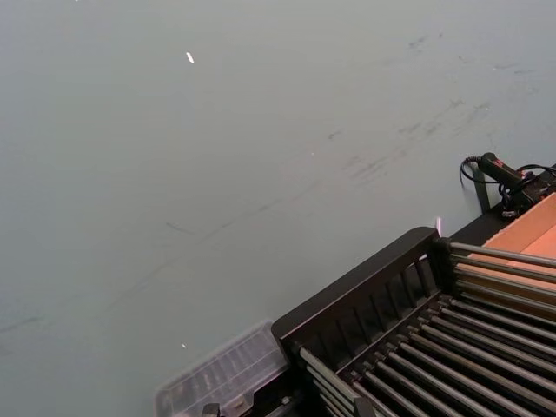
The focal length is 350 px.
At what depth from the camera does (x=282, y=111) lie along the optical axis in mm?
406

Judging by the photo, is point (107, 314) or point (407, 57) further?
point (407, 57)

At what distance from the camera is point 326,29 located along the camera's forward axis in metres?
0.406

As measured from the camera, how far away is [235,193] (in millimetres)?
404

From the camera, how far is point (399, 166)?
0.489 meters

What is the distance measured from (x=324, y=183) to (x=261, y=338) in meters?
0.209

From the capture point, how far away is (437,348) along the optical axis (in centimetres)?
34.4

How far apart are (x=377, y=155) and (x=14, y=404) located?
514mm

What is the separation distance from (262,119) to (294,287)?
21.7cm

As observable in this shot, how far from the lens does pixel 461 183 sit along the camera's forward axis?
54.4 cm

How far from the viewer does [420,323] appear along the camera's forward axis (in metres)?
0.388

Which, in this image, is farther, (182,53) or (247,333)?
(247,333)

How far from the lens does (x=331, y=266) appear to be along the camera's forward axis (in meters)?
0.470

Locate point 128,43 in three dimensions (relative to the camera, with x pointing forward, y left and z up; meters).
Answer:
(0.337, 0.151, 0.163)

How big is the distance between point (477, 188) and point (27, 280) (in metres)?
0.623

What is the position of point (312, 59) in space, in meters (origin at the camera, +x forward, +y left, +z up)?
(0.408, -0.037, 0.177)

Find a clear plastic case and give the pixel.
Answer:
[227,374]
